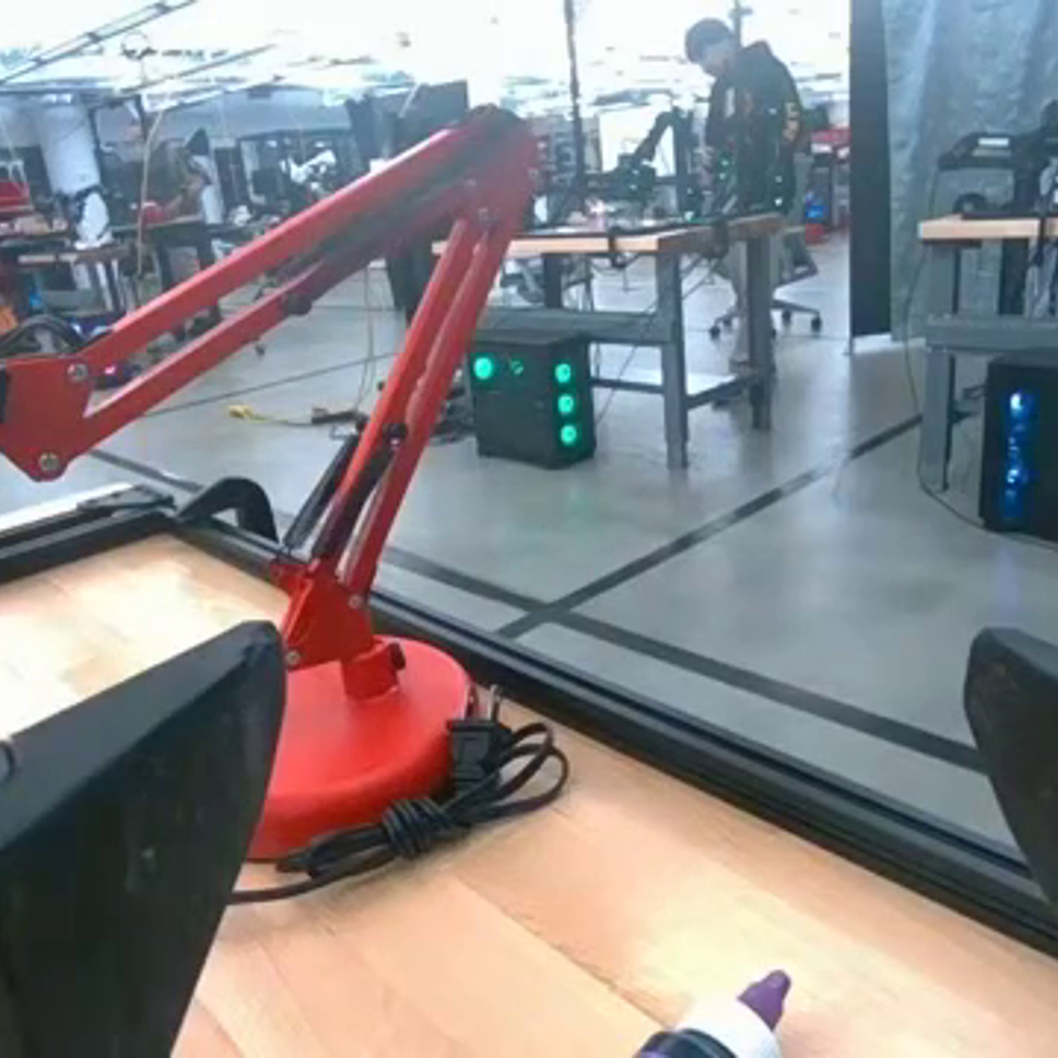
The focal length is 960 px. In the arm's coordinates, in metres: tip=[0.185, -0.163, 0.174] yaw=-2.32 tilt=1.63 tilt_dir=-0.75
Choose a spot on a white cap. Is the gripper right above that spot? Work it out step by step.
White cap: at (718, 1018)
Going straight down, the gripper lands: below the image
Error right in the image ≈ 0.020 m
Error up in the image ≈ 0.103 m
Image right, in the arm's axes = (cos(yaw), sin(yaw)) = (cos(-2.32), sin(-2.32)) = (-0.681, -0.732)
Image up, in the arm's axes = (-sin(yaw), cos(yaw)) = (0.732, -0.681)
Move = error right * image right + error up * image up = 0.020 * (-0.681, -0.732) + 0.103 * (0.732, -0.681) = (0.062, -0.085) m
New position = tip + move = (0.185, -0.163) + (0.062, -0.085) = (0.247, -0.248) m
Distance to move = sqrt(0.062^2 + (-0.085)^2) = 0.105 m
Lined up (within 0.02 m)? 0.105 >= 0.02, so no
